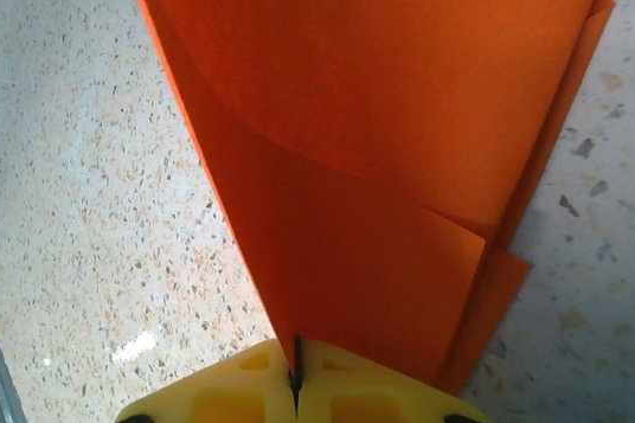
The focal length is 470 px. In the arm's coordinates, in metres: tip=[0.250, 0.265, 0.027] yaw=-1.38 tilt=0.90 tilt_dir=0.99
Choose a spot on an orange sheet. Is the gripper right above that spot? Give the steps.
Orange sheet: pixel (366, 57)
Spot straight below the gripper: (355, 349)
Gap right in the image ≈ 0.015 m
Gap up in the image ≈ 0.062 m
Image right, in the arm's axes = (cos(yaw), sin(yaw)) = (cos(-1.38), sin(-1.38)) = (0.190, -0.982)
Image up, in the arm's axes = (-sin(yaw), cos(yaw)) = (0.982, 0.190)
Move = gap right · image right + gap up · image up = 0.015 · (0.190, -0.982) + 0.062 · (0.982, 0.190) = (0.064, -0.003) m
Target = tip + move = (0.250, 0.265) + (0.064, -0.003) = (0.314, 0.262) m
Distance to move = √(0.064² + (-0.003)²) = 0.064 m
Lined up (within 0.02 m)? 0.064 ≥ 0.02, so no
